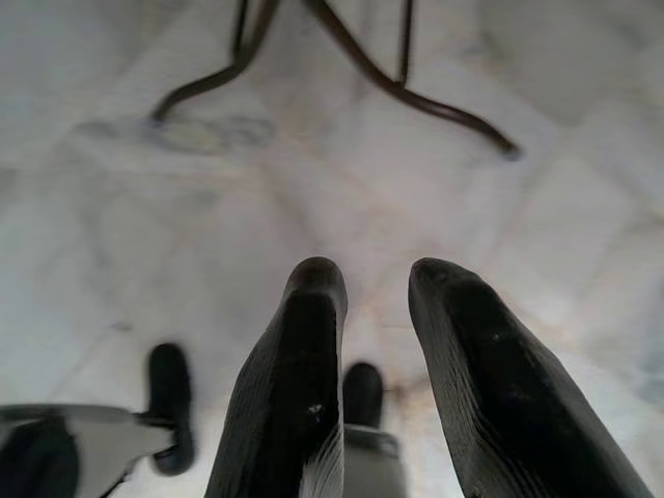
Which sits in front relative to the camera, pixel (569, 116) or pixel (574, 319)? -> pixel (574, 319)
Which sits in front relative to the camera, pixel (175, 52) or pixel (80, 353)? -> pixel (80, 353)
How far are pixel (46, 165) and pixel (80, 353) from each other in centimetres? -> 39.0
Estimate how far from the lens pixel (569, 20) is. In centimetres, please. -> 84.0
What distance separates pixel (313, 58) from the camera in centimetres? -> 80.5
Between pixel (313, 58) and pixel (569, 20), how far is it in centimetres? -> 52.2
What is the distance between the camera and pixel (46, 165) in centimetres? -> 82.8
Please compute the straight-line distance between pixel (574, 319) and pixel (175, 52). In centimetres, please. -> 87.0
